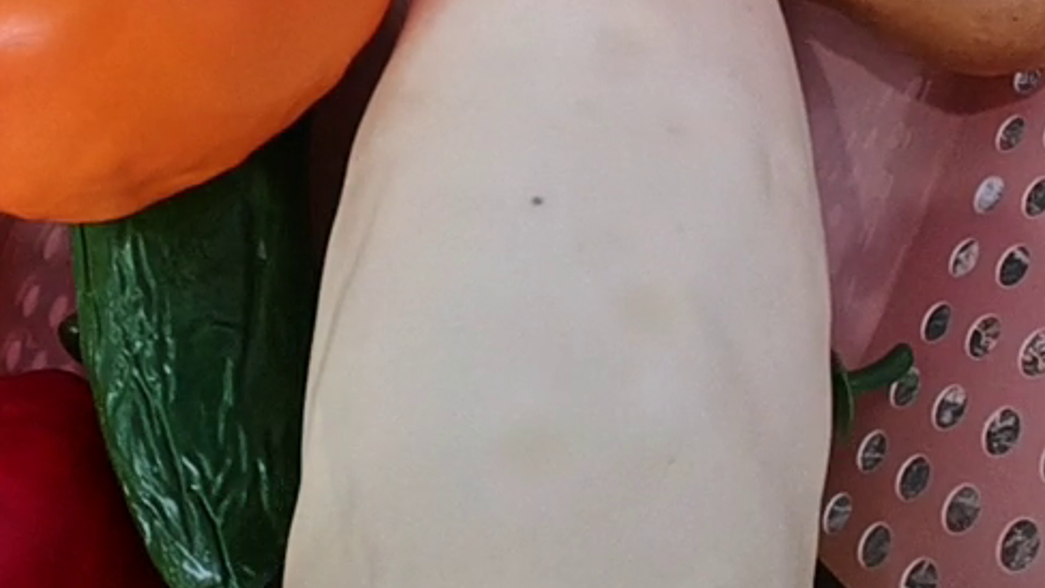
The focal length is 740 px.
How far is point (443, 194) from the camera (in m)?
0.080
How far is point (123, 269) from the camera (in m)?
0.095
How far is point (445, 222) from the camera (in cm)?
7.8
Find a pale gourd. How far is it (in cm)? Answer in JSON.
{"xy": [565, 449], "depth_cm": 7.0}
